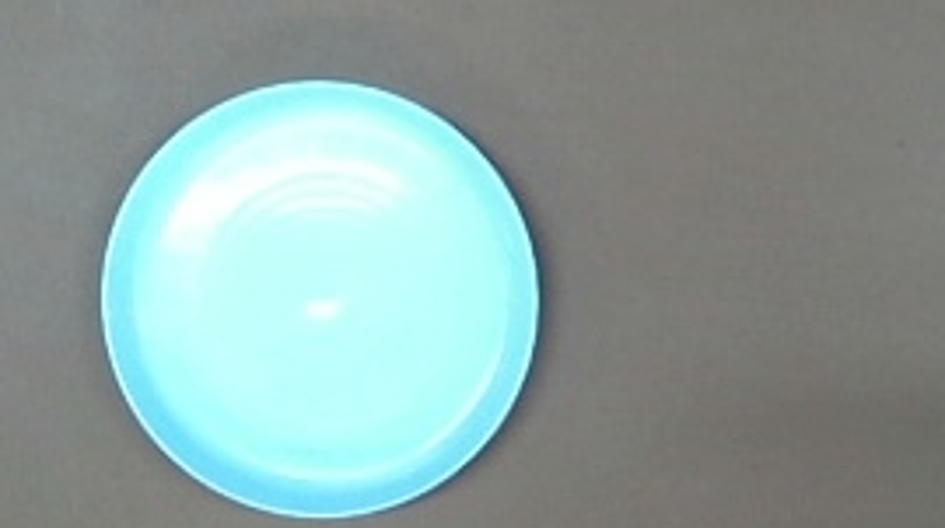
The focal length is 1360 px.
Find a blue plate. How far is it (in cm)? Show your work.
Position in the image: (316, 264)
Endpoints: (103, 298), (537, 298)
Span in the image = 537 - 103 = 434 px
Actual span ≈ 18.6 cm
Depth = focal length · actual span / span in the image = 1360 · 18.6 / 434 = 58.3 cm
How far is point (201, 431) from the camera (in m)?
0.59
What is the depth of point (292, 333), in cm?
59.0
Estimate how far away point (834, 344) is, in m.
0.60
